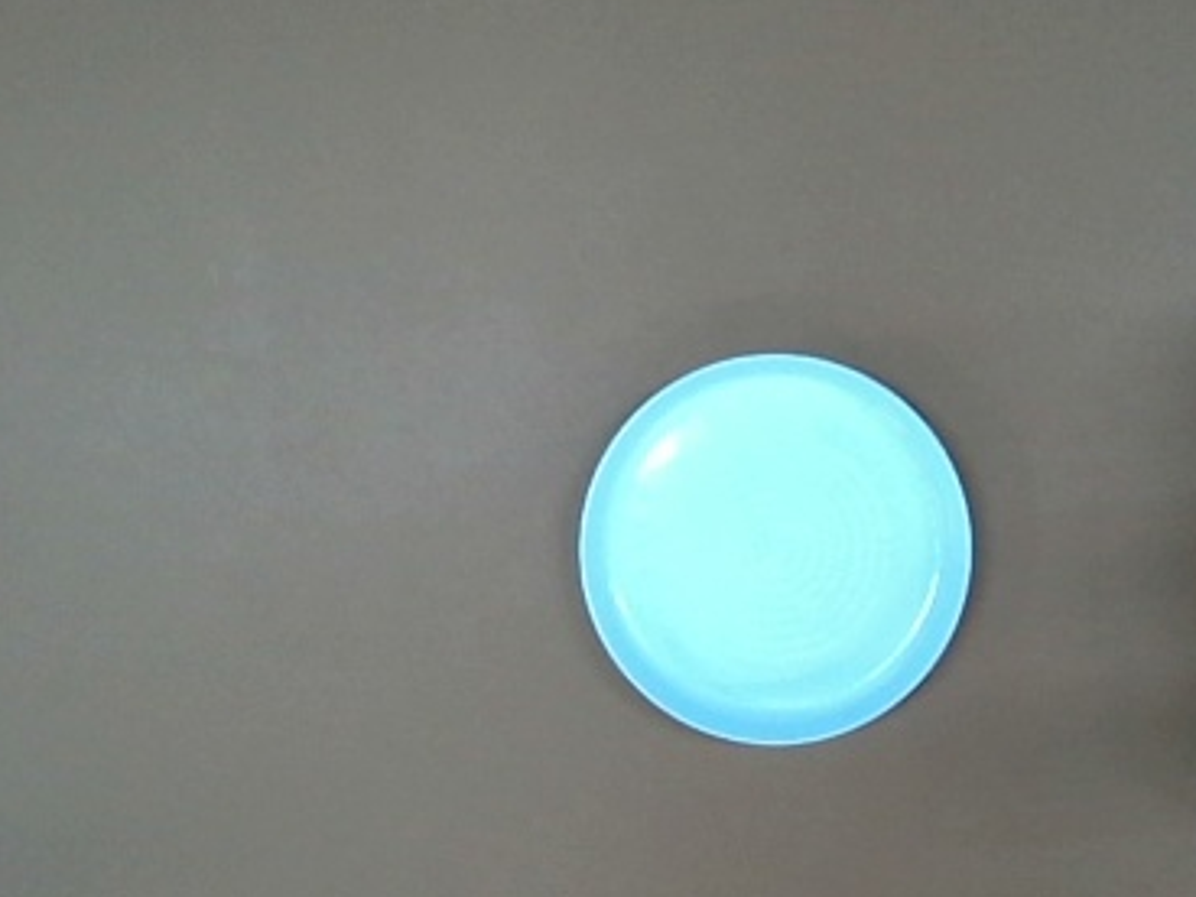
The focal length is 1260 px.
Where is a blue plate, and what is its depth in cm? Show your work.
Position in the image: (775, 537)
Opposite edges: (580, 549), (970, 549)
Span in the image = 970 − 580 = 390 px
True span ≈ 18.6 cm
Depth = focal length × true span ÷ span in the image = 1260 × 18.6 ÷ 390 = 60.1 cm
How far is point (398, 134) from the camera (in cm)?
60.3
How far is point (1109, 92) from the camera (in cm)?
59.1
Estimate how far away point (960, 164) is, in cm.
59.6
